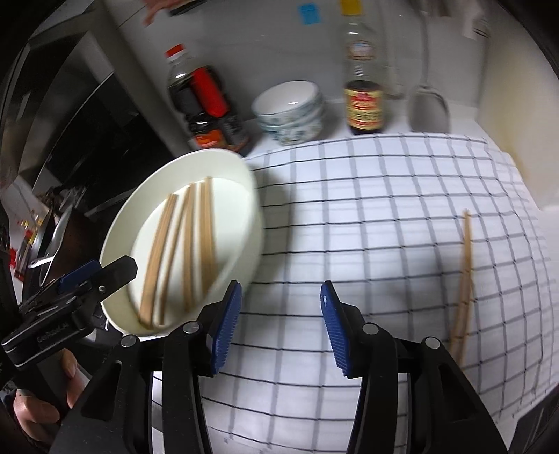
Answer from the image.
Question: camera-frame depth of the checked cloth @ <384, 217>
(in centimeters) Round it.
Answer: 26

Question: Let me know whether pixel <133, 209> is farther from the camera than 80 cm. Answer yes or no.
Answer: no

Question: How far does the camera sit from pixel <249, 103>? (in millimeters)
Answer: 388

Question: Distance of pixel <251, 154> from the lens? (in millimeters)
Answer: 402

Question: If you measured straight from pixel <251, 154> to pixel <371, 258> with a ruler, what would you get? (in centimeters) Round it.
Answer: 30

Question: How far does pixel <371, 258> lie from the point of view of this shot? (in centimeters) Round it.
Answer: 24

